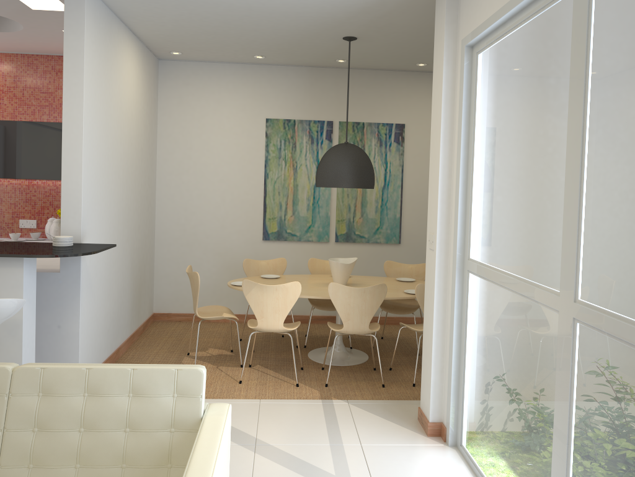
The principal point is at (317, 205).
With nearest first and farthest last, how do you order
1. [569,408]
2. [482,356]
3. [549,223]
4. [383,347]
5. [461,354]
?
[569,408], [549,223], [482,356], [461,354], [383,347]

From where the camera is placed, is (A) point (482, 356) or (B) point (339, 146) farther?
(B) point (339, 146)

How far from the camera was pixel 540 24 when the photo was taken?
8.74 ft

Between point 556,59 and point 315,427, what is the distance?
9.36ft

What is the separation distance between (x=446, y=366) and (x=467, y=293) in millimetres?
572

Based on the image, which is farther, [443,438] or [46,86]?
[46,86]

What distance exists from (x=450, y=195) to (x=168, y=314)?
430 centimetres

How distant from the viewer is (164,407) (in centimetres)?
226

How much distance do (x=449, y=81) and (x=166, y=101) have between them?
4.04 metres

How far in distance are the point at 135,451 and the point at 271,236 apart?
4.64m

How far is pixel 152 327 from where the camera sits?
6.49 metres

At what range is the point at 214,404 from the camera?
2390 mm

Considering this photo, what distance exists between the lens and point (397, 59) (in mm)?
6289

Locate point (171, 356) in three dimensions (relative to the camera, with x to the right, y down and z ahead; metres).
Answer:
(-1.44, 1.48, 5.40)

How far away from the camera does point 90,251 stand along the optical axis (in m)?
3.75

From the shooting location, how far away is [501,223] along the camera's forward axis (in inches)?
121

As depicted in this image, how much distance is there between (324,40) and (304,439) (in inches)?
148

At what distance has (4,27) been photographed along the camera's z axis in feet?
18.6

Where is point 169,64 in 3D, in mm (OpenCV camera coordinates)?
(-1797, -1712, 6670)

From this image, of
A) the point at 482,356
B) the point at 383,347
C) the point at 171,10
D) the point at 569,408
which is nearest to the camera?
the point at 569,408

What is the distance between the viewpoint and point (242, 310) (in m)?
6.83

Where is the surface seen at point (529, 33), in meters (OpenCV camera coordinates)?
(1.07, -0.87, 2.78)

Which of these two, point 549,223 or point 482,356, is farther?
point 482,356
